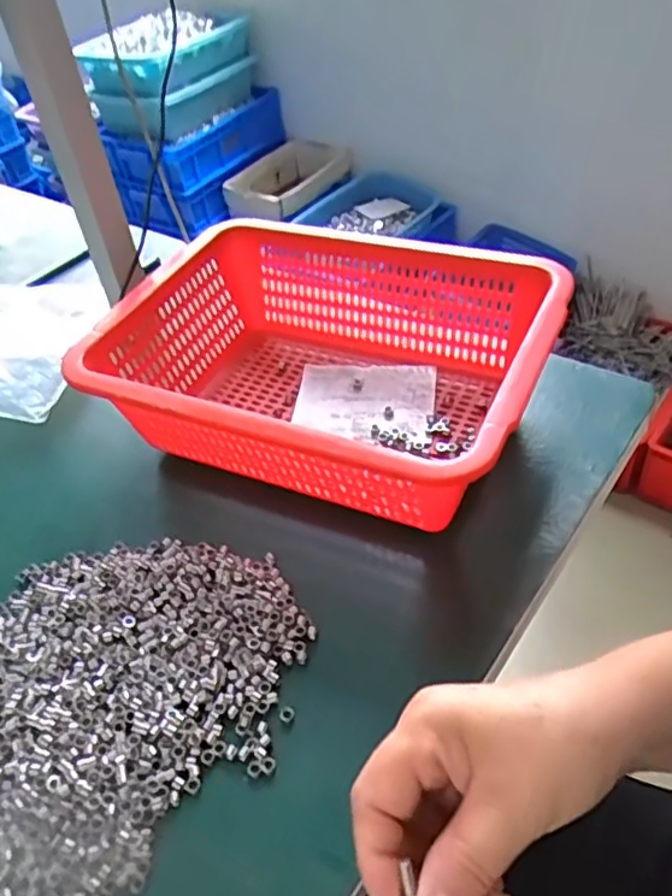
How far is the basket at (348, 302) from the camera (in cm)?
51.5
